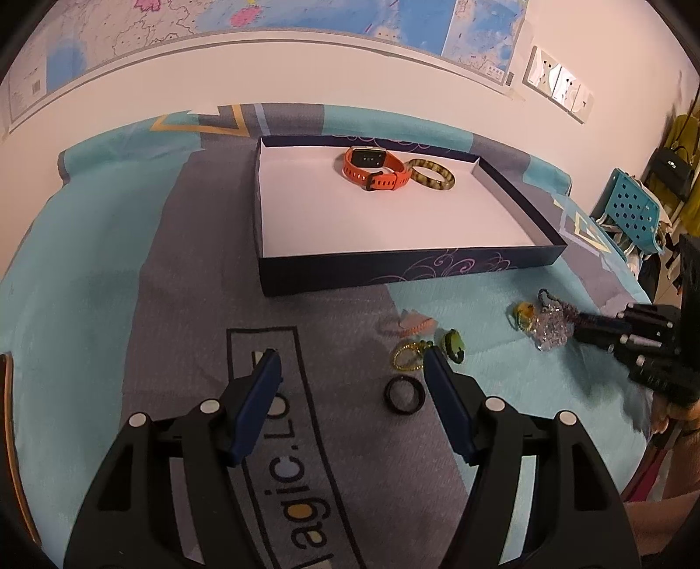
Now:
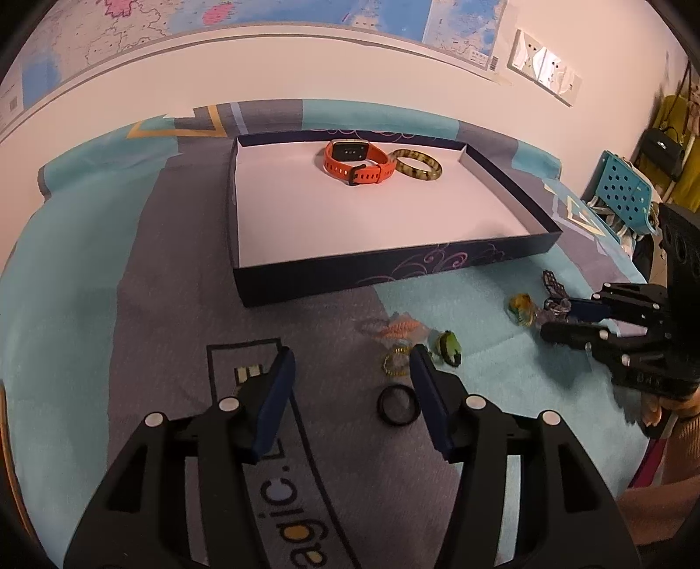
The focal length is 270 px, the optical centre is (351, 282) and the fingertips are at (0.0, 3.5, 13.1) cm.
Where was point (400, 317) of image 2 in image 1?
[409, 315]
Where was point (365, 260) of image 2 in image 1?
[379, 259]
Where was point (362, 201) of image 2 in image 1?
[378, 206]
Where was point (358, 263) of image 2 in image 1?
[373, 262]
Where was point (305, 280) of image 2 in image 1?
[323, 274]
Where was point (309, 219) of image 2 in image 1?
[328, 219]
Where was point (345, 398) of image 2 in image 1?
[354, 386]
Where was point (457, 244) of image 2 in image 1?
[466, 250]
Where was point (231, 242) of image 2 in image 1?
[256, 235]
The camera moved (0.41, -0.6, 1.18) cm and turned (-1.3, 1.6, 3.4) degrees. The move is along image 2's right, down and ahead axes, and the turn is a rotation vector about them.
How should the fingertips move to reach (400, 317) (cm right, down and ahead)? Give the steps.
In image 1: (409, 315)
Lens distortion: small
Without the rotation = (409, 315) rotated by (1.3, -1.6, -3.4) degrees = (403, 305)
Shift in y = 305 - 317 = -12 px
Pixels from centre = 305 - 282 = 23 px
Depth = (focal length * move down - pixels from centre * move ahead) / shift = (270 * (-0.6) - 23 * 1.18) / (-12) = (-162 - 27.14) / (-12) = -189.14 / (-12) = 15.8 cm
Right of the camera = (x - centre x) * depth / focal length = (400 - 351) * 15.8 / 270 = 2.9 cm
Down from the camera = (y - centre y) * depth / focal length = (317 - 282) * 15.8 / 270 = 2.0 cm
From the fingertips = (right, down, depth) - fingertips = (2.9, 2.0, 15.8) - (0.0, 3.5, 13.1) = (2.9, -1.5, 2.7) cm
Between the fingers? no
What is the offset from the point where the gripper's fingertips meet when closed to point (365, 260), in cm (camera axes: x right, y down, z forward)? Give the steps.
In image 1: (379, 259)
Lens distortion: small
Without the rotation = (379, 259) rotated by (1.3, -1.6, -3.4) degrees = (370, 251)
Shift in y = 251 - 260 = -9 px, too small to triangulate
Estimated depth: about 14.4 cm
Right of the camera = (x - centre x) * depth / focal length = (365 - 351) * 14.4 / 270 = 0.7 cm
Down from the camera = (y - centre y) * depth / focal length = (260 - 282) * 14.4 / 270 = -1.2 cm
From the fingertips = (right, down, depth) - fingertips = (0.7, -1.2, 14.4) - (0.0, 3.5, 13.1) = (0.7, -4.7, 1.3) cm
Between the fingers? no
